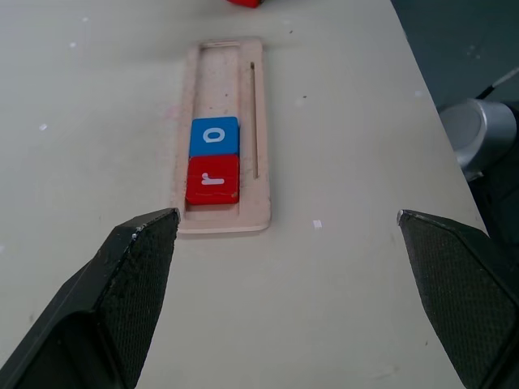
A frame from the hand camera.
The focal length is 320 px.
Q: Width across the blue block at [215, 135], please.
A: 3.0 cm.
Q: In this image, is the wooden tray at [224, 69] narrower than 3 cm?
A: No.
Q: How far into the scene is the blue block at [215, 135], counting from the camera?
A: 20.1 cm.
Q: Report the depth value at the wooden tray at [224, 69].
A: 23.7 cm.
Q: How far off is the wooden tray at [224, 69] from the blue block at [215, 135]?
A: 6.7 cm.
